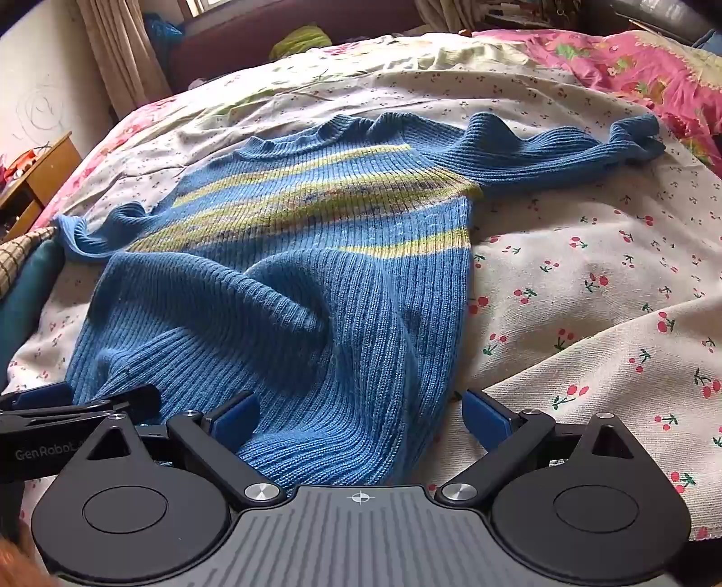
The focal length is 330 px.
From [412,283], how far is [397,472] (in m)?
0.105

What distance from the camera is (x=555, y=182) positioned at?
24.0cm

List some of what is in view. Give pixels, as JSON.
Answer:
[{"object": "pink floral quilt", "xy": [632, 63]}]

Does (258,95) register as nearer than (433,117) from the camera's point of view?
No

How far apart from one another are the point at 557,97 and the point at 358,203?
35.6 centimetres

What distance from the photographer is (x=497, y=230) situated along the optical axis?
24.3 centimetres

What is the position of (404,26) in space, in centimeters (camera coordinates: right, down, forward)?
(25.6, -170.7, 146.2)

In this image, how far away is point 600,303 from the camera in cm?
15.3

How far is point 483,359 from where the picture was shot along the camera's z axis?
16.5 centimetres

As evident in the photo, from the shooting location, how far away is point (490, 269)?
0.194m

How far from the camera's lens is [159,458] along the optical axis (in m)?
0.069

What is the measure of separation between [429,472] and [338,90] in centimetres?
59.4

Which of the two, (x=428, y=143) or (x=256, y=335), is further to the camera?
(x=428, y=143)

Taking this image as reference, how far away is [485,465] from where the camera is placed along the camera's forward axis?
6.5 cm

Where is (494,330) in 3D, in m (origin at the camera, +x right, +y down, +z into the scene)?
(0.071, 0.010, 0.171)

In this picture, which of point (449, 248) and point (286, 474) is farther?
point (449, 248)

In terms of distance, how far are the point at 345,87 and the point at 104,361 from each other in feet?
1.833

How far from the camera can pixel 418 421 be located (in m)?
0.141
